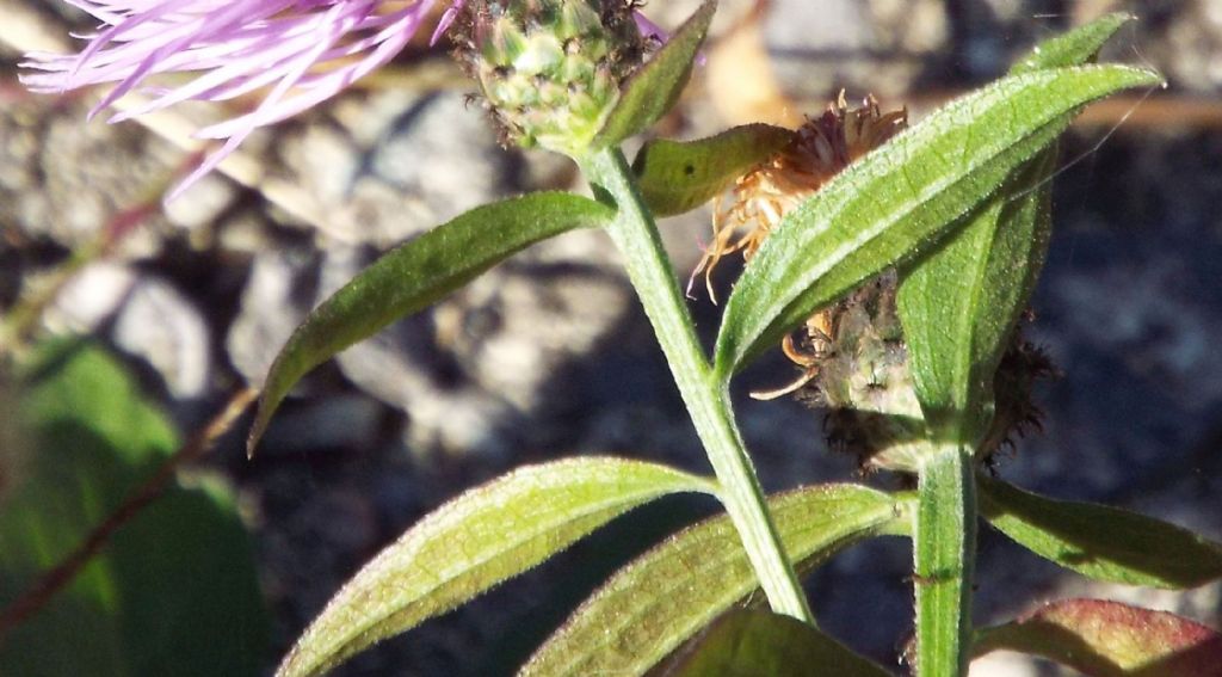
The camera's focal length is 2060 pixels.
> Sanity check: how long is the dried flower head at column 865, row 317 really? Answer in centimeters. A rough figure will do. Answer in a sentence.
I'd say 3 cm.
> I want to know how far the dried flower head at column 865, row 317 is from the green stem at column 695, row 379. Answer in centimeters. A rough figure will do. Tell me briefly.
Around 3 cm, point to point.
> Which object lies further away from the lens, the green leaf at column 903, row 198 or the dried flower head at column 865, row 317? Answer in a sentence.
The dried flower head is the farther one.
> The green leaf at column 903, row 198, length end to end? Answer in centimeters. A rough figure will do. Tell me briefly.
Roughly 4 cm at its longest.
> At what distance from the camera does the green stem at column 695, row 379 appear? Answer in centimeters. A rough figure will do. Tell me briefly.
Roughly 16 cm from the viewpoint.
